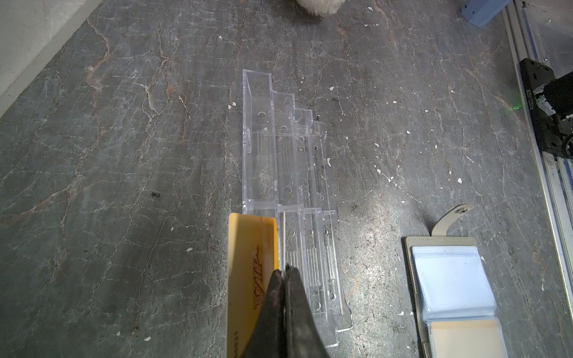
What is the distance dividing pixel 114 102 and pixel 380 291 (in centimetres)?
36.6

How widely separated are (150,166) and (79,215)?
0.238ft

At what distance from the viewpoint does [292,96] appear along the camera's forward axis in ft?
0.925

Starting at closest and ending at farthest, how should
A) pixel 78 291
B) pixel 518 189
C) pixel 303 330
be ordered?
pixel 303 330 < pixel 78 291 < pixel 518 189

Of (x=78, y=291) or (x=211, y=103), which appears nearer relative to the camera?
(x=78, y=291)

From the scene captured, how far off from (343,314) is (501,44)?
606 mm

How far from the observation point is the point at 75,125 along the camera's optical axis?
218 millimetres

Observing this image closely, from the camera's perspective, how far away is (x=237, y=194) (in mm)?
227

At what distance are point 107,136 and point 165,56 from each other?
122mm

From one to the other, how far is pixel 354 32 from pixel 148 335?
47.1 centimetres

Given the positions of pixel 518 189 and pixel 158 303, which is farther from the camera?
pixel 518 189

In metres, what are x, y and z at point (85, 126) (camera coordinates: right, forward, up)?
(-0.220, 0.220, 0.046)

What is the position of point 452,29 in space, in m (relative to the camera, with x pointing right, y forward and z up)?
(0.346, 0.413, 0.275)

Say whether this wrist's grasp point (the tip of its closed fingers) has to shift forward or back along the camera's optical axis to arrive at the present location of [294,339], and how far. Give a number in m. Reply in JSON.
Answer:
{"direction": "back", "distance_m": 0.035}

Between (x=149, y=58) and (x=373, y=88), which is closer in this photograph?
(x=149, y=58)

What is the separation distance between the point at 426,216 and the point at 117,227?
35.7 centimetres

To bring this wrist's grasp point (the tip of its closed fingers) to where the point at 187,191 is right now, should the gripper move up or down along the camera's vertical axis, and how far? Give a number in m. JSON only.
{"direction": "up", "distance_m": 0.030}

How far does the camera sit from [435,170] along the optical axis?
0.953ft

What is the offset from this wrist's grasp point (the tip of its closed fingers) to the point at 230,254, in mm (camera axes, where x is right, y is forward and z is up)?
(-27, 2, 12)

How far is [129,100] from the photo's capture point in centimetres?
23.8

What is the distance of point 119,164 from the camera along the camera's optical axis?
0.214 meters

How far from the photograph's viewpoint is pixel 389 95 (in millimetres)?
320

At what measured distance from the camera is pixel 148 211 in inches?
8.09

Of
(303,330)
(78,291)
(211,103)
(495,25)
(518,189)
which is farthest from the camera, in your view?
(495,25)

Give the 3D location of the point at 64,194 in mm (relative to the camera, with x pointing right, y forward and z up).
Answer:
(-218, 196, -21)

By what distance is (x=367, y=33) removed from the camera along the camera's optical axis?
0.358 metres

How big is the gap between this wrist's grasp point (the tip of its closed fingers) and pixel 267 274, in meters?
0.010
